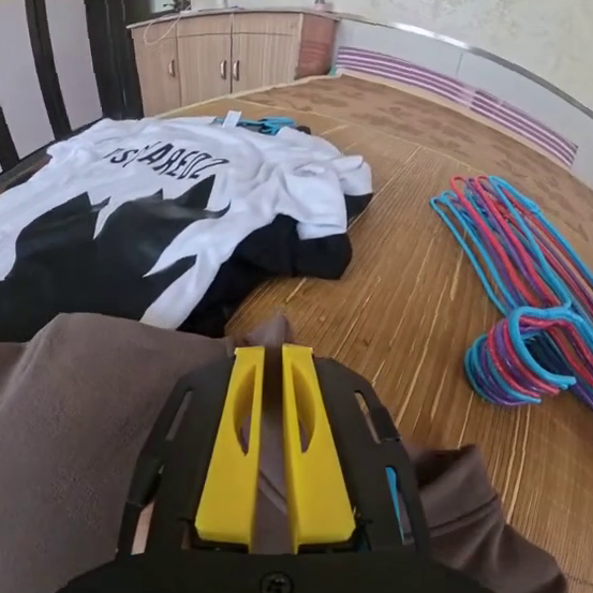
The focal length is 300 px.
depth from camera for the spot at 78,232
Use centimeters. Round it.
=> 30 centimeters.
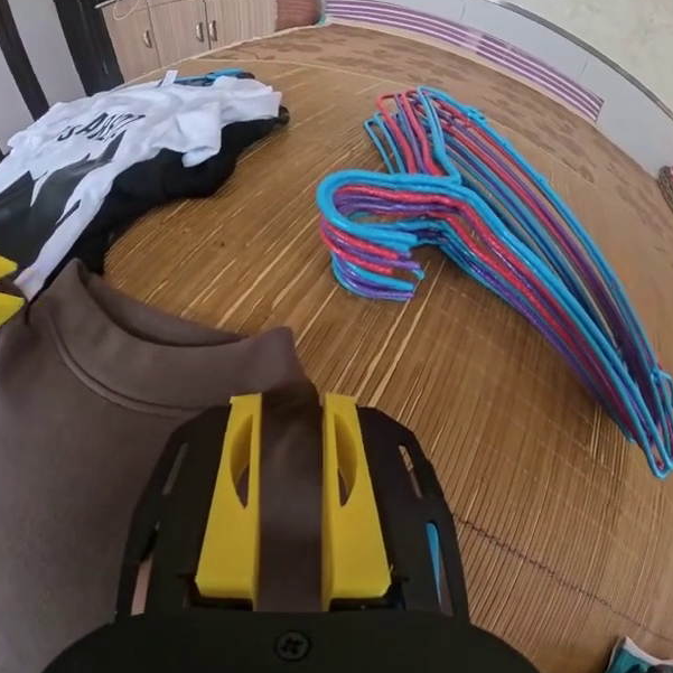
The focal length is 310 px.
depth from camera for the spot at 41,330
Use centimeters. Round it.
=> 18 centimeters.
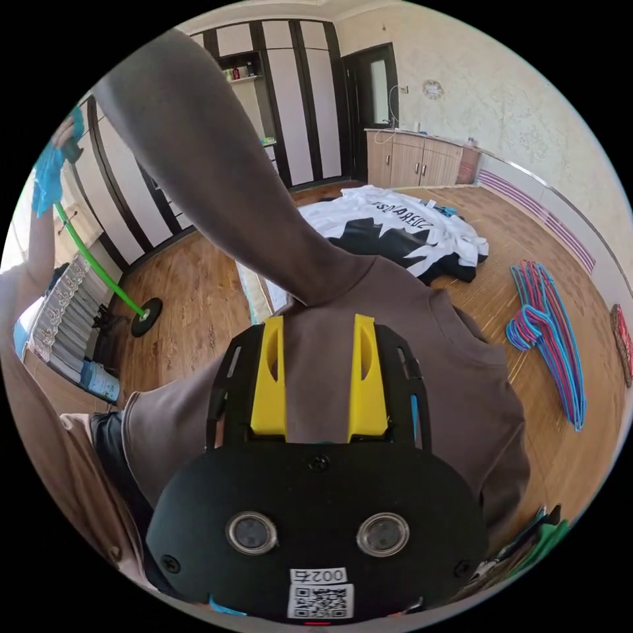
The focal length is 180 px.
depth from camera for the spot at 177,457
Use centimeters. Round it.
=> 18 centimeters.
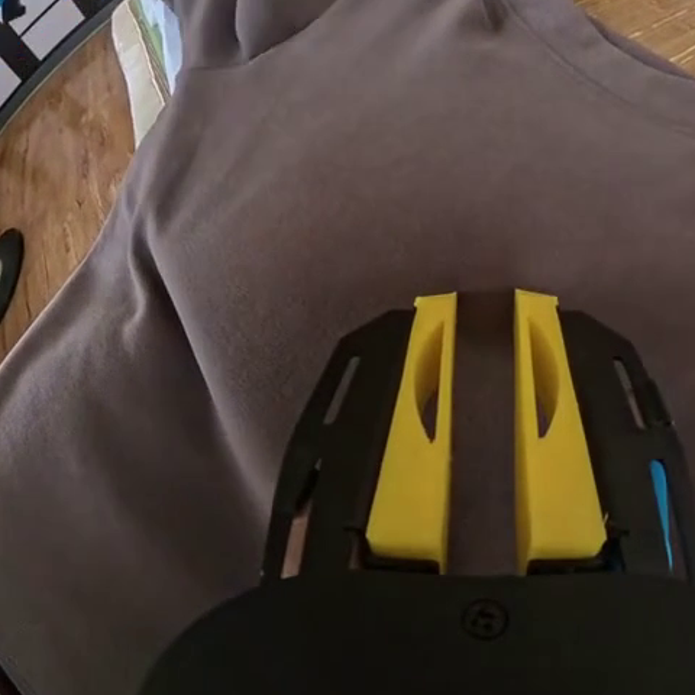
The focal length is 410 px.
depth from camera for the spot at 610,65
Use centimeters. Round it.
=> 17 centimeters.
